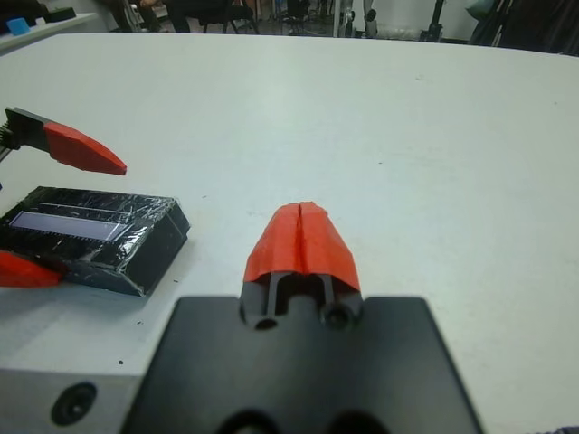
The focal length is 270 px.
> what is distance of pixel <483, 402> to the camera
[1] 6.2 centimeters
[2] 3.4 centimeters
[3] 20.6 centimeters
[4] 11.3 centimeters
4
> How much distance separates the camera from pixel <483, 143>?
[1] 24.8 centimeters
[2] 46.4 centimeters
1
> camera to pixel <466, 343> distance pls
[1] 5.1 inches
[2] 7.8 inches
1
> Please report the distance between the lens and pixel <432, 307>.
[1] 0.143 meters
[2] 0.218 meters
1
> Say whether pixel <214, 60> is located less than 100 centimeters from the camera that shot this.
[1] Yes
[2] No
1
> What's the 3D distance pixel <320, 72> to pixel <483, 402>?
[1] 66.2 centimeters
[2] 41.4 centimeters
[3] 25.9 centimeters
2
